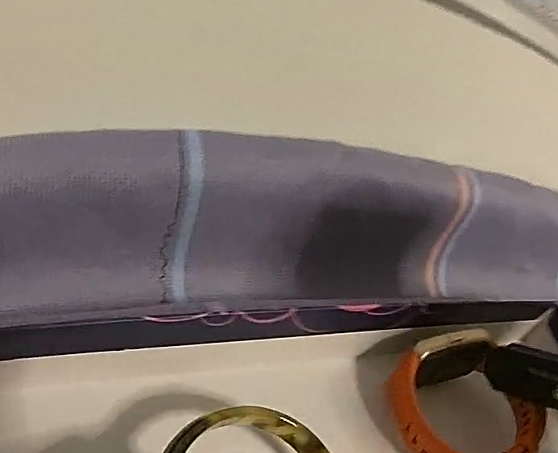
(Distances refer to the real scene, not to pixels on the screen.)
**Question:** Say how far the spot at pixel <176, 327> is from the spot at pixel <196, 252>.
**Answer:** around 78 mm

**Question:** In this picture, how far from the camera is the spot at pixel <61, 100>?
**Answer:** around 184 mm

**Question:** What's the camera depth reading for the spot at pixel <536, 324>?
**Answer:** around 246 mm

**Question:** What depth would a depth sensor at the camera report for the spot at pixel <38, 365>?
**Answer:** around 133 mm

**Question:** Please verify whether the lens is less than 60 mm from the spot at pixel <176, 327>. Reply YES or NO.
**Answer:** NO

**Question:** hey which is further back, the spot at pixel <196, 252> or the spot at pixel <10, 212>
**Answer:** the spot at pixel <196, 252>

